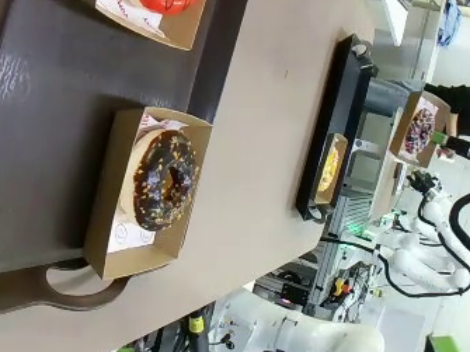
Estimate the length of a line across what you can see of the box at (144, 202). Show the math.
Actual size ~ 15.0 cm
Edges: (127, 275), (166, 110)
Size in pixels = sqrt((166 - 127)**2 + (275 - 110)**2) = 170 px
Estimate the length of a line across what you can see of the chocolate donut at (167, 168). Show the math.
Actual size ~ 9.2 cm
Edges: (148, 229), (180, 132)
Size in pixels = sqrt((180 - 148)**2 + (229 - 132)**2) = 102 px
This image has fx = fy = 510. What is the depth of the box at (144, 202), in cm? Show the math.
Depth = focal length * actual size / size in pixels = 510 * 15.0 / 170 = 45.0 cm
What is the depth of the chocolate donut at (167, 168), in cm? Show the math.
Depth = focal length * actual size / size in pixels = 510 * 9.2 / 102 = 46.0 cm
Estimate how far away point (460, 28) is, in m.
4.387
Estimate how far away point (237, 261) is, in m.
0.774
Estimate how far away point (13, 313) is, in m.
0.342
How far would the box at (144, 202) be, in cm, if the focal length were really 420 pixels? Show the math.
Depth = focal length * actual size / size in pixels = 420 * 15.0 / 170 = 37.1 cm
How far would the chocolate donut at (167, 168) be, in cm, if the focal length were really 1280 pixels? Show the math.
Depth = focal length * actual size / size in pixels = 1280 * 9.2 / 102 = 115.5 cm
